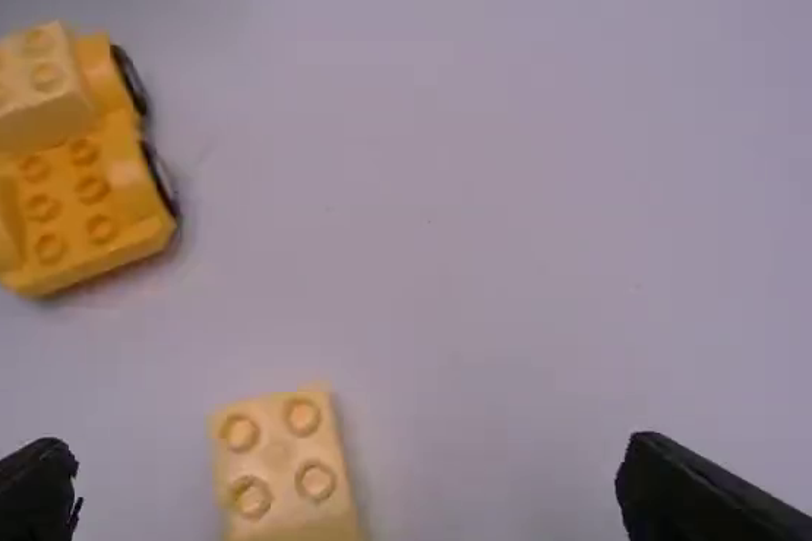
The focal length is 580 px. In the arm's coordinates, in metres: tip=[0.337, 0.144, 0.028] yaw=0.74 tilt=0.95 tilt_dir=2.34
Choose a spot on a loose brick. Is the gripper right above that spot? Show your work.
Loose brick: at (293, 497)
Going straight down, the gripper lands at: (358, 500)
Gap right in the image ≈ -0.016 m
Gap up in the image ≈ 0.001 m
Image right, in the arm's axes = (cos(yaw), sin(yaw)) = (cos(0.74), sin(0.74)) = (0.738, 0.674)
Image up, in the arm's axes = (-sin(yaw), cos(yaw)) = (-0.674, 0.738)
Move = gap right · image right + gap up · image up = -0.016 · (0.738, 0.674) + 0.001 · (-0.674, 0.738) = (-0.012, -0.010) m
Target = tip + move = (0.337, 0.144) + (-0.012, -0.010) = (0.325, 0.134) m
Distance to move = √((-0.012)² + (-0.010)²) = 0.016 m
Lined up (within 0.02 m)? 0.016 < 0.02, so yes
